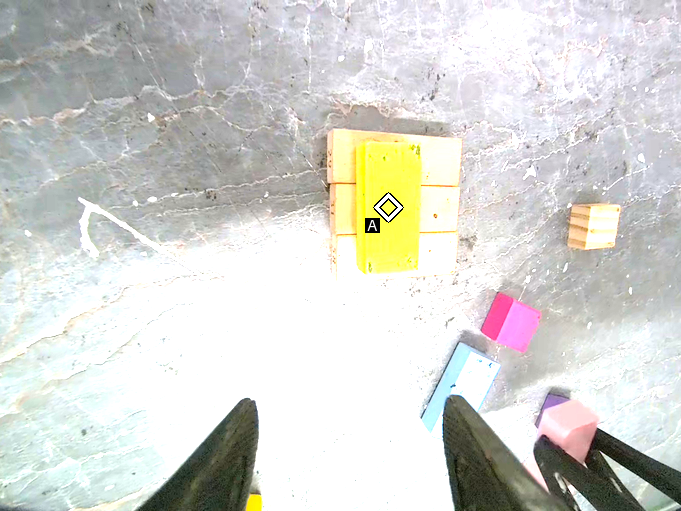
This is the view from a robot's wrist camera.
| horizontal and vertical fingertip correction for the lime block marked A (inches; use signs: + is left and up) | (-0.8, 1.5) |
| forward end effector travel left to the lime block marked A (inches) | 3.1 |
